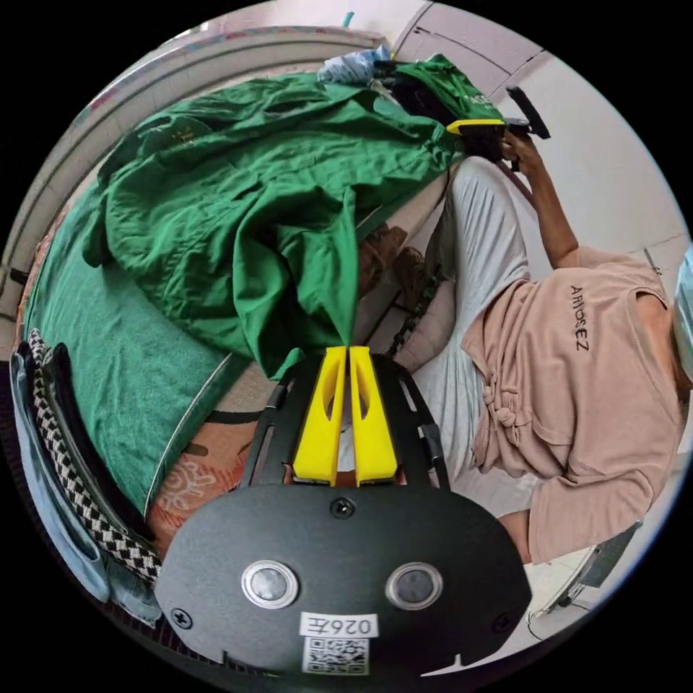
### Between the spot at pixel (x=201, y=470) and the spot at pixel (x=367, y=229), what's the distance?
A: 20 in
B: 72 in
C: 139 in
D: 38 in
A

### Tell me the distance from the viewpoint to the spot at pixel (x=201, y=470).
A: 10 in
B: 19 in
A

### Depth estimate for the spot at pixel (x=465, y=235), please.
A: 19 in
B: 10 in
A

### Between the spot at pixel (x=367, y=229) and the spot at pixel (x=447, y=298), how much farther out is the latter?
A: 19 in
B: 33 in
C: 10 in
C

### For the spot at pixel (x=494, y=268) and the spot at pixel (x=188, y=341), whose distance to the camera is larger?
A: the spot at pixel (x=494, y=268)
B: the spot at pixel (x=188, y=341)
A

